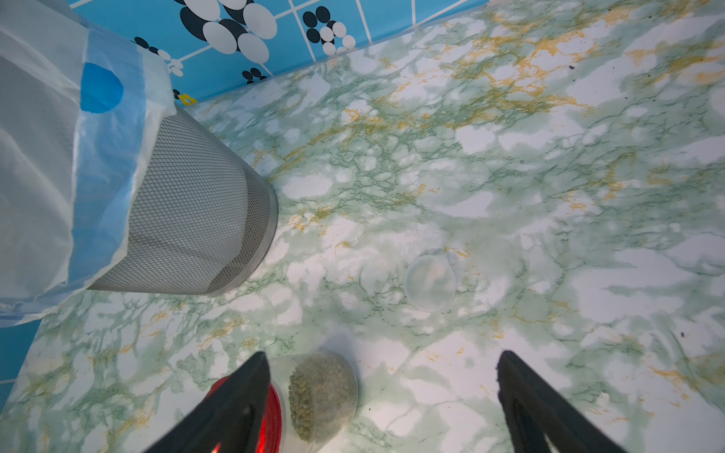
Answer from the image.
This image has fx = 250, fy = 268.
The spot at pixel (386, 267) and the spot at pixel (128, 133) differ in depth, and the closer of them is the spot at pixel (128, 133).
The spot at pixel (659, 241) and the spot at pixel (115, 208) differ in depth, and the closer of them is the spot at pixel (115, 208).
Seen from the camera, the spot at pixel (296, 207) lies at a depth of 0.367 meters.
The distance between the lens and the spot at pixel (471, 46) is 0.378 meters.
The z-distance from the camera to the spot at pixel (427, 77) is 0.381 meters.
